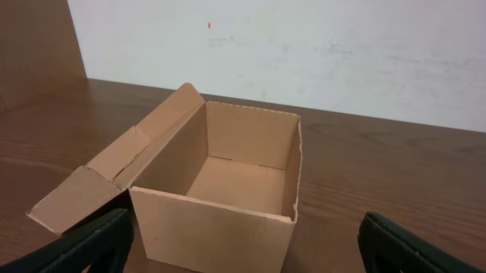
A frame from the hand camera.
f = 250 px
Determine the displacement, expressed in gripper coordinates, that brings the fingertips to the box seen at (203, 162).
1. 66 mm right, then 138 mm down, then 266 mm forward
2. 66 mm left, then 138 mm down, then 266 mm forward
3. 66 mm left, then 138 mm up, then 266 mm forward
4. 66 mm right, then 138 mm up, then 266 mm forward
2.
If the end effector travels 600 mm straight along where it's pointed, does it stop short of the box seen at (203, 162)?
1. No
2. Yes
1.
